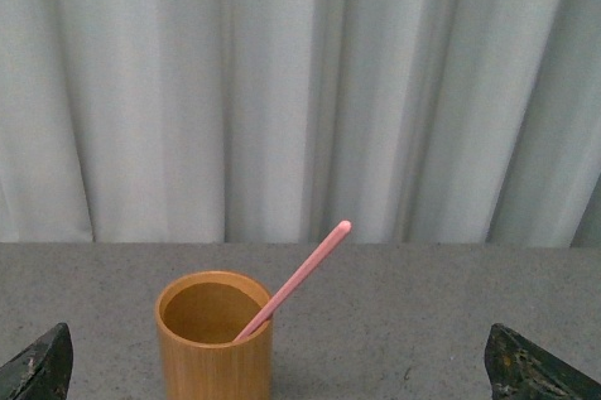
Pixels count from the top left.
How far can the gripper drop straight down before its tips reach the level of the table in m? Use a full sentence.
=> To bring its tips level with the table, the hand must descend 0.284 metres.
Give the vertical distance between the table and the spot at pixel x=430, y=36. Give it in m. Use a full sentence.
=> Measured up from the table, the spot at pixel x=430, y=36 is at 0.251 metres.
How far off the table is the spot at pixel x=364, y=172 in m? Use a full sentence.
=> Measured up from the table, the spot at pixel x=364, y=172 is at 0.083 metres.
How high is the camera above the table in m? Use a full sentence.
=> The camera is 0.354 metres above the table.
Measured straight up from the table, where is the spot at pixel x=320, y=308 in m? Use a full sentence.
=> The spot at pixel x=320, y=308 is 0.000 metres above the table.
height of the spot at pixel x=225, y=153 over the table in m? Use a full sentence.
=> The spot at pixel x=225, y=153 is 0.110 metres above the table.
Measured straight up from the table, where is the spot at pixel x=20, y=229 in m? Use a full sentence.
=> Relative to the table, the height of the spot at pixel x=20, y=229 is 0.021 metres.
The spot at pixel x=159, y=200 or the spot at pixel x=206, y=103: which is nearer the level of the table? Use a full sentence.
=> The one that's lower is the spot at pixel x=159, y=200.
